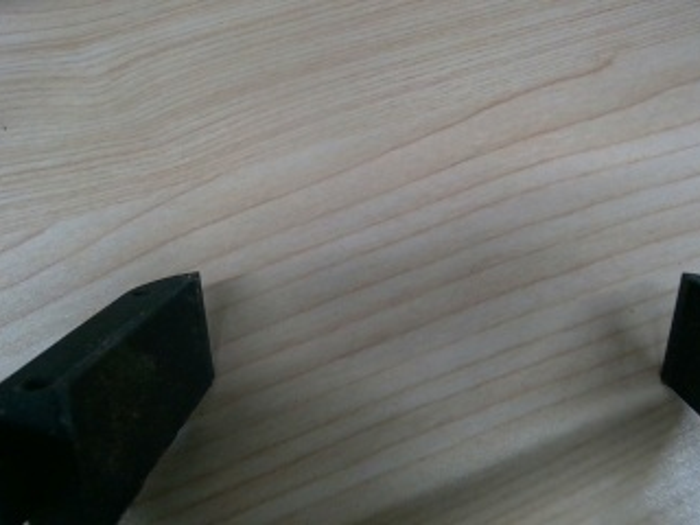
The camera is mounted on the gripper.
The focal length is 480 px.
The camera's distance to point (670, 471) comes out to 11.2 centimetres.
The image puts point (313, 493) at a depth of 11.3 centimetres.
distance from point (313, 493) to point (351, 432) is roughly 1.6 centimetres
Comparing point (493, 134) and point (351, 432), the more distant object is point (493, 134).
